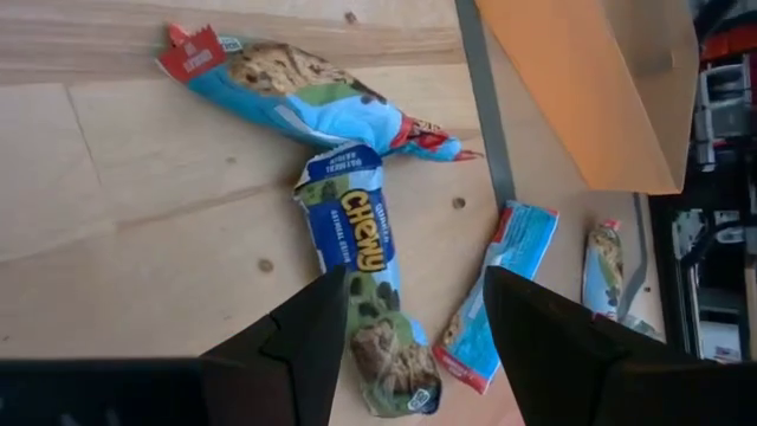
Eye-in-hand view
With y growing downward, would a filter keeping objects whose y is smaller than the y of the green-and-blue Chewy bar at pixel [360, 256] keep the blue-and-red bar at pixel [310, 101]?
Yes
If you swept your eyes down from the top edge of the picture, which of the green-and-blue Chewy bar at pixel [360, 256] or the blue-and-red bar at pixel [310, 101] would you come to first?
The blue-and-red bar
